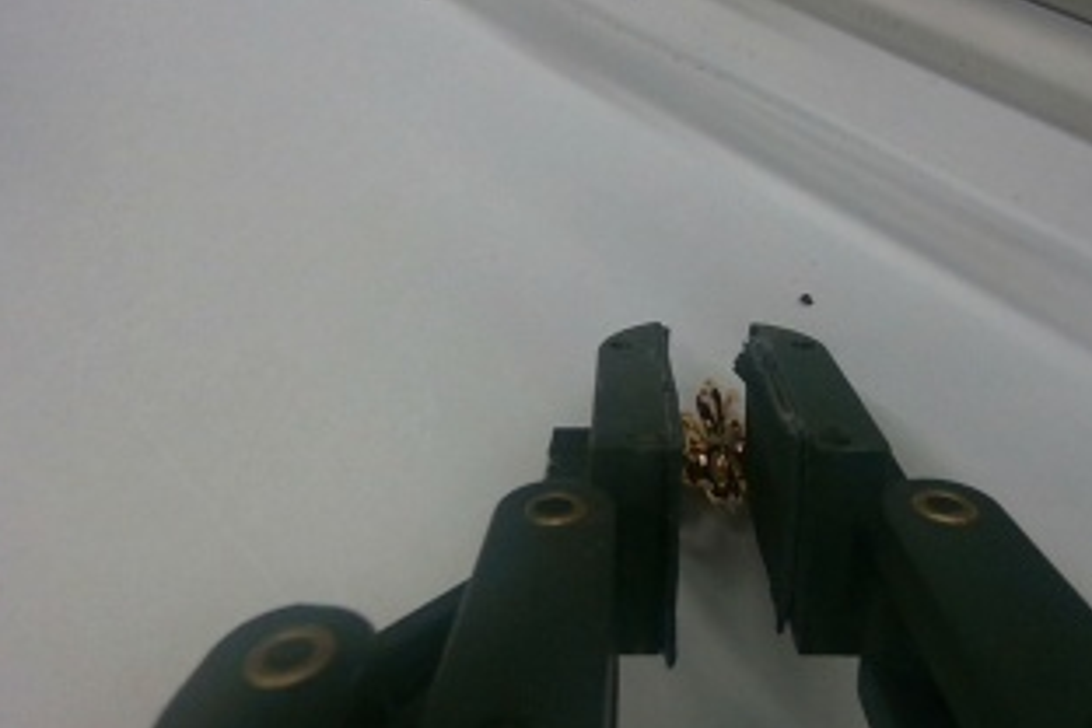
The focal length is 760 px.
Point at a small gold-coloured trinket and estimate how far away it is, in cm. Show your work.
Location: (715, 428)
Edges: (714, 383), (714, 502)
Size in the image = 502 − 383 = 119 px
True size ≈ 1.5 cm
Depth = focal length × true size / size in the image = 760 × 1.5 / 119 = 9.6 cm
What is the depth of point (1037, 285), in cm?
12.4
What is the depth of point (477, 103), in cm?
15.4
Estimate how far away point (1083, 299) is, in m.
0.12
